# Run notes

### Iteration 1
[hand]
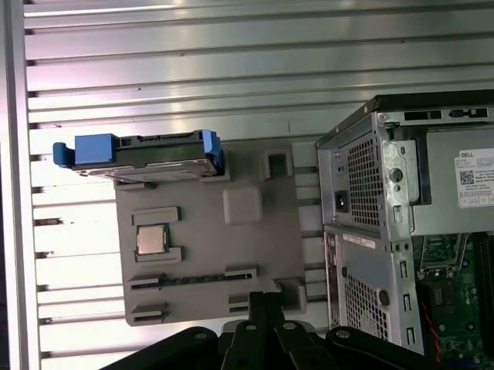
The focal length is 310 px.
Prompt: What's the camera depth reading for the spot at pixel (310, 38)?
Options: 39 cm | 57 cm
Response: 39 cm

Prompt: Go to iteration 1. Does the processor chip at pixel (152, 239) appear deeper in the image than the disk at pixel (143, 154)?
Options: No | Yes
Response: Yes

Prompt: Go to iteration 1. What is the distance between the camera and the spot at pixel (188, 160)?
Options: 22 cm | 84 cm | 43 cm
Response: 22 cm


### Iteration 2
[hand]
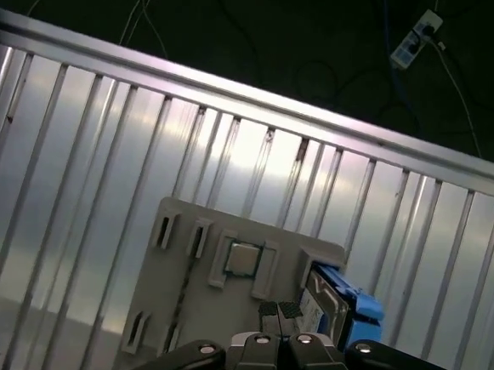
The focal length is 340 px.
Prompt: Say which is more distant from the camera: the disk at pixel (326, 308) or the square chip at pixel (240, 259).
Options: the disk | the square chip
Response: the square chip

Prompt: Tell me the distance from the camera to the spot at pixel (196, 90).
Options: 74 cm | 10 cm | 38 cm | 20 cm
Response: 38 cm


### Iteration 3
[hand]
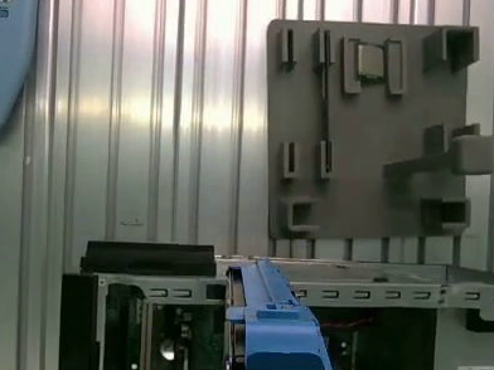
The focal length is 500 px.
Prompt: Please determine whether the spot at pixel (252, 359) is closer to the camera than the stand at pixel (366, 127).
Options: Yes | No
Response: Yes

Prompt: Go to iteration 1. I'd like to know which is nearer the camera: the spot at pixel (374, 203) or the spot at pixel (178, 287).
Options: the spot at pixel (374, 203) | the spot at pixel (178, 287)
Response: the spot at pixel (374, 203)

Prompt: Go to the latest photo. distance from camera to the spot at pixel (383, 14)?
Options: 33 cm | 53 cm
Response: 53 cm

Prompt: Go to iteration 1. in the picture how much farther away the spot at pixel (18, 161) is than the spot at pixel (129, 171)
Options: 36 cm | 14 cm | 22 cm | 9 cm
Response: 14 cm

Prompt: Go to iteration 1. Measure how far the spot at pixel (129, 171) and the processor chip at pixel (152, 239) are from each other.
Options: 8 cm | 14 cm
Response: 14 cm

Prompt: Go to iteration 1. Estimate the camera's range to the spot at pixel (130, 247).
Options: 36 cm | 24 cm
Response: 36 cm

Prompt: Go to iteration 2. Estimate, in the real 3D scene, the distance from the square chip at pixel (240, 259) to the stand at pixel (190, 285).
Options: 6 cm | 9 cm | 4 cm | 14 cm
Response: 6 cm

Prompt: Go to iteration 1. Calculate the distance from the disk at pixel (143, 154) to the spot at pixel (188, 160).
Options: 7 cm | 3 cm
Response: 3 cm

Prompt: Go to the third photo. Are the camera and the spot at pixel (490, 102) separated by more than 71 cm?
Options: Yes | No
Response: No

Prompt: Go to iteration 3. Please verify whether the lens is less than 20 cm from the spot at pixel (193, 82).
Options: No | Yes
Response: No

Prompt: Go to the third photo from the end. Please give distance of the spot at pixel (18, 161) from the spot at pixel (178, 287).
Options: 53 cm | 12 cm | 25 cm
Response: 25 cm

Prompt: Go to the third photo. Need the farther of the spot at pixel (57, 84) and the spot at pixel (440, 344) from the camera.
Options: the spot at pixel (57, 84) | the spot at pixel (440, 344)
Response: the spot at pixel (57, 84)

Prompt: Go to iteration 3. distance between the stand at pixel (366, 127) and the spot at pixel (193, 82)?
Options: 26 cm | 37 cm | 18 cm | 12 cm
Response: 18 cm

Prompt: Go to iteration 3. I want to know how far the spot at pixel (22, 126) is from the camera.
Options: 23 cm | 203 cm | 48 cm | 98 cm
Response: 48 cm

